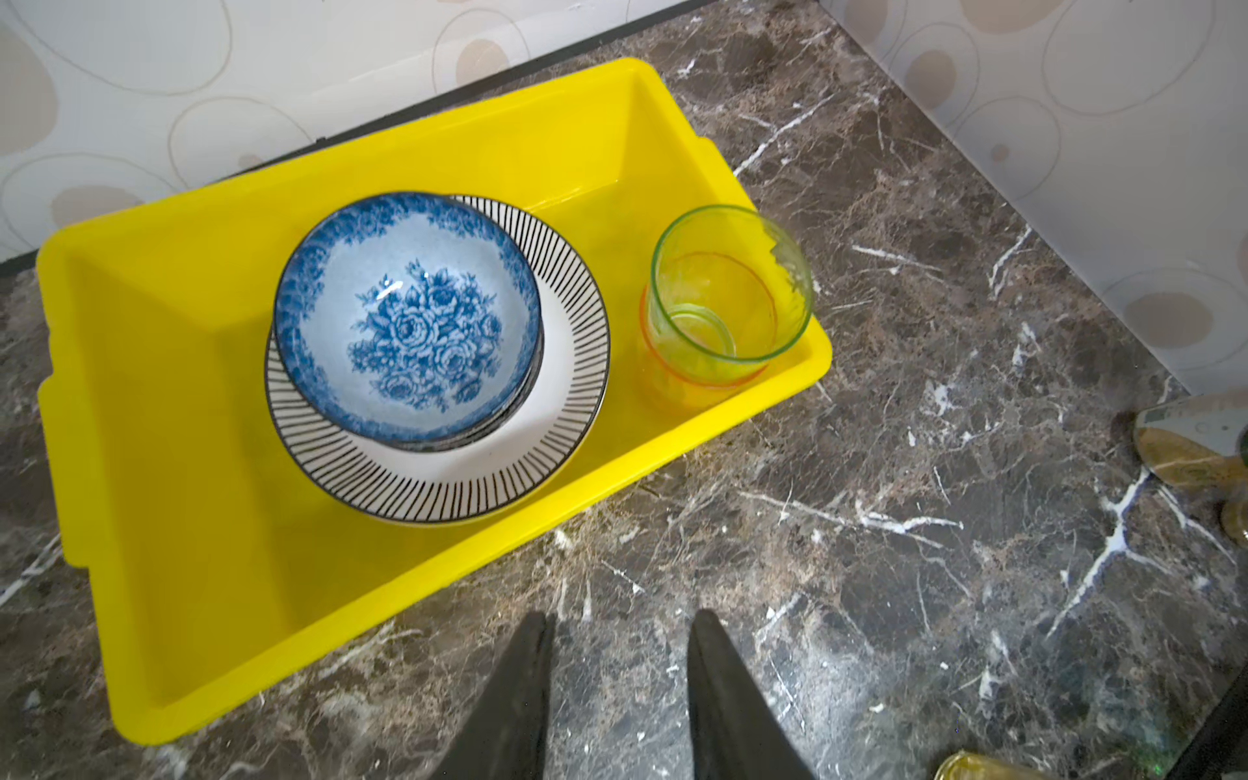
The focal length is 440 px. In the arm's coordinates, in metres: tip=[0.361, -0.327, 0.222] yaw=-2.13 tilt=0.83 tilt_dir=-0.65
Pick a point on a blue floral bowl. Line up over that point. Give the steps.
Blue floral bowl: pixel (405, 310)
Going straight down, the gripper lands at: (584, 593)
Offset right in the picture ≈ -0.109 m
Offset up in the picture ≈ 0.143 m
Picture right, in the arm's axes = (cos(yaw), sin(yaw)) = (cos(-2.13), sin(-2.13)) = (-0.531, -0.848)
Picture up, in the arm's axes = (-sin(yaw), cos(yaw)) = (0.848, -0.531)
Move = offset right × picture right + offset up × picture up = -0.109 × (-0.531, -0.848) + 0.143 × (0.848, -0.531) = (0.179, 0.016) m
New position = tip + move = (0.361, -0.327) + (0.179, 0.016) = (0.540, -0.311) m
Length of the move = √(0.179² + 0.016²) = 0.180 m
Lined up to begin with (within 0.02 m)? 0.180 ≥ 0.02, so no
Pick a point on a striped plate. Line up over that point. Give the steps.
Striped plate: pixel (400, 485)
Going straight down, the gripper lands at: (584, 593)
Offset right in the picture ≈ -0.110 m
Offset up in the picture ≈ 0.057 m
Picture right, in the arm's axes = (cos(yaw), sin(yaw)) = (cos(-2.13), sin(-2.13)) = (-0.531, -0.848)
Picture up, in the arm's axes = (-sin(yaw), cos(yaw)) = (0.848, -0.531)
Move = offset right × picture right + offset up × picture up = -0.110 × (-0.531, -0.848) + 0.057 × (0.848, -0.531) = (0.107, 0.063) m
New position = tip + move = (0.361, -0.327) + (0.107, 0.063) = (0.468, -0.264) m
Length of the move = √(0.107² + 0.063²) = 0.124 m
Lined up to begin with (within 0.02 m)? 0.124 ≥ 0.02, so no
